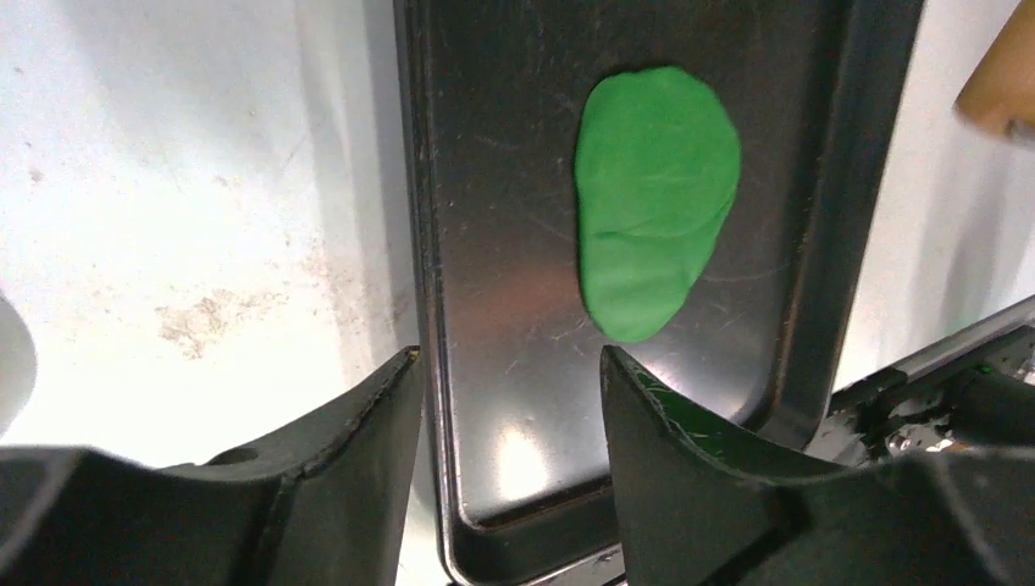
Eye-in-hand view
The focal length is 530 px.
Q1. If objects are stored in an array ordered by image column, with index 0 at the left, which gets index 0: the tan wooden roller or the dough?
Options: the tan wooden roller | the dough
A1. the dough

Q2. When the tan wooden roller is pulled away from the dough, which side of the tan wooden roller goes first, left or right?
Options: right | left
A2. right

